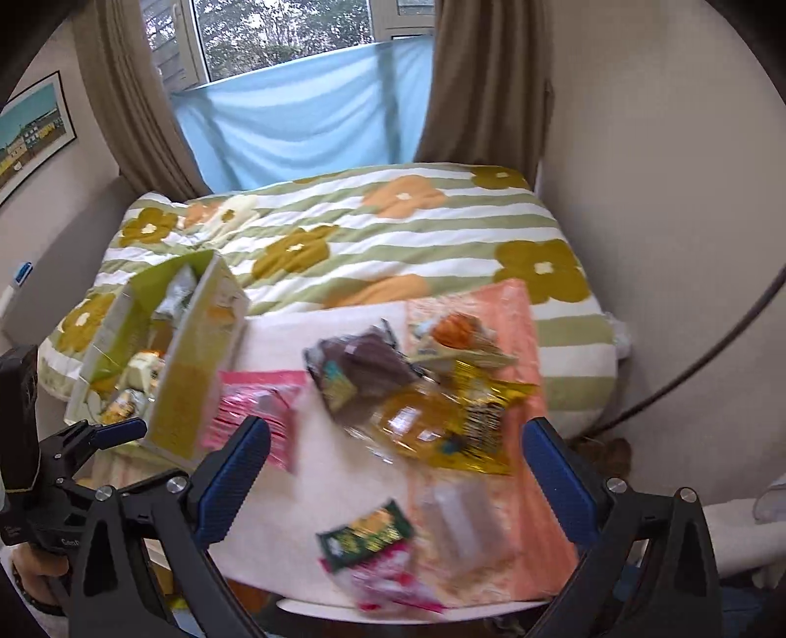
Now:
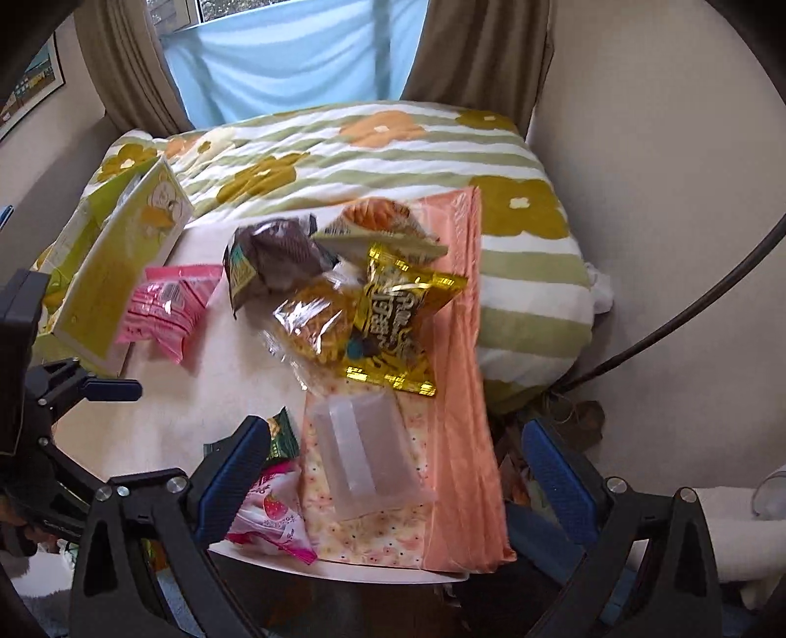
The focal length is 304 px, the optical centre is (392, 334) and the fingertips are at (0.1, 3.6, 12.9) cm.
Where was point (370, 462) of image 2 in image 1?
[475, 533]
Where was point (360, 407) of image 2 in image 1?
[462, 494]
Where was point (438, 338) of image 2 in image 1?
[510, 430]
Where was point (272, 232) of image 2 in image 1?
[365, 350]
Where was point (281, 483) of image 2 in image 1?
[406, 559]
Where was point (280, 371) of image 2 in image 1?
[379, 466]
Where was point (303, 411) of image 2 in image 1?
[408, 499]
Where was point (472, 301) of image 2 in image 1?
[537, 399]
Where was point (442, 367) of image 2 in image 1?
[517, 452]
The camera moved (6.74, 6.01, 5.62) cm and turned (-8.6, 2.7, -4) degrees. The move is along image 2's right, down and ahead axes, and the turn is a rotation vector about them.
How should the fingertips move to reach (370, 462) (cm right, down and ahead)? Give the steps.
Same point in image 1: (475, 533)
Lens distortion: too large to triangulate
Depth ≈ 19.8 cm
Right of the camera ≈ -1.6 cm
Down from the camera ≈ 8.9 cm
Offset = (right, down, depth) - fingertips = (-1.6, 8.9, 19.8) - (0.1, 3.6, 12.9) = (-1.7, 5.3, 6.9) cm
Between the fingers? no
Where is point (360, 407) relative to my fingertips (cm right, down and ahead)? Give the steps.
Same point in image 1: (462, 494)
Lens distortion: too large to triangulate
Depth ≈ 21.9 cm
Right of the camera ≈ -2.4 cm
Down from the camera ≈ 5.4 cm
Offset = (right, down, depth) - fingertips = (-2.4, 5.4, 21.9) - (0.1, 3.6, 12.9) = (-2.5, 1.8, 9.0) cm
Between the fingers? no
